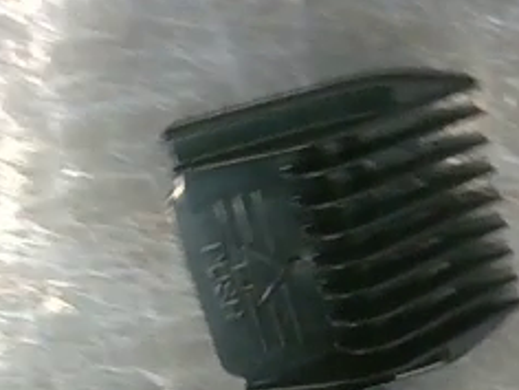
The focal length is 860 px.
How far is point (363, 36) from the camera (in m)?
0.134
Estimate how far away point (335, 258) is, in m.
0.131
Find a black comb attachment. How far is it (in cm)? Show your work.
Position in the image: (344, 234)
Endpoints: (190, 275), (499, 195)
Span in pixels = sqrt((499 - 190)**2 + (275 - 195)**2) = 319 px
True span ~ 5.1 cm
Depth = focal length * true span / span in pixels = 860 * 5.1 / 319 = 13.7 cm
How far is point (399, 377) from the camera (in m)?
0.154
